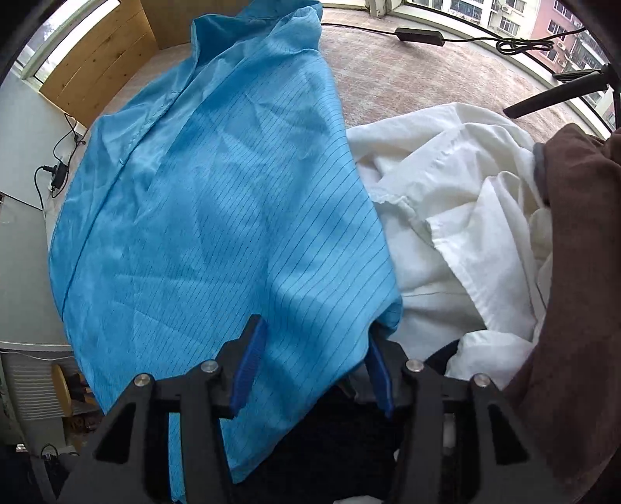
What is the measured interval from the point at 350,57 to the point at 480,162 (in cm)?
18.4

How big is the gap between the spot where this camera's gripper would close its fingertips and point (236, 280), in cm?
5.2

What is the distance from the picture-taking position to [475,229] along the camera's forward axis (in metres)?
0.090

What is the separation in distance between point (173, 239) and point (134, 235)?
0.062 meters

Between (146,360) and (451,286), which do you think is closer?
(451,286)

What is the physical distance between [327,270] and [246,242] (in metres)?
0.065

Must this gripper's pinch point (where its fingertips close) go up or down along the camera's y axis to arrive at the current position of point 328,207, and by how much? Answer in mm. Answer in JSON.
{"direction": "up", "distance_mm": 59}

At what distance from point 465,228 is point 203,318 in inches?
6.17

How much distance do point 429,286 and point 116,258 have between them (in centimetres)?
26.0

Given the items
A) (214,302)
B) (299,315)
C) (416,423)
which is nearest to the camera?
(416,423)

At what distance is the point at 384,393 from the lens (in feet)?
0.213

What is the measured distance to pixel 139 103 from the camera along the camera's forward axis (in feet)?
0.831

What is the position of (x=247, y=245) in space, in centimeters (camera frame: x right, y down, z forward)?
(-3.8, -0.7, 14.0)

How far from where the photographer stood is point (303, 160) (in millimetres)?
133

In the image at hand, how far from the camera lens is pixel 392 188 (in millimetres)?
105

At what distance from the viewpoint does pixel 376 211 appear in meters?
0.109

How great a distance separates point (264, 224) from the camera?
13.9 cm

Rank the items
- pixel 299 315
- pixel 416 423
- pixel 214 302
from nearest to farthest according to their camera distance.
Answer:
pixel 416 423
pixel 299 315
pixel 214 302

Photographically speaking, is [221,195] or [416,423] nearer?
[416,423]

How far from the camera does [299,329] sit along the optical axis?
3.70 inches

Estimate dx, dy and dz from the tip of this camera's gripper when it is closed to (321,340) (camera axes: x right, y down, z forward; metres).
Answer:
(0.003, -0.005, -0.042)

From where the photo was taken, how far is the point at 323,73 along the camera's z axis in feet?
0.492

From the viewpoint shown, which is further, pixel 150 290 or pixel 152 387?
pixel 150 290

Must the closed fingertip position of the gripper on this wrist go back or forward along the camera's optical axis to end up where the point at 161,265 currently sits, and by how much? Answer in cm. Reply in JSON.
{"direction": "forward", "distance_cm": 3.0}

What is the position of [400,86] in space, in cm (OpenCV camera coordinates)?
(8.0, -15.2, 16.1)

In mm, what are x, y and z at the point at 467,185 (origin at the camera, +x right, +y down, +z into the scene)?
(78, -36, 96)

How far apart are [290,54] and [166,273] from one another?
0.716ft
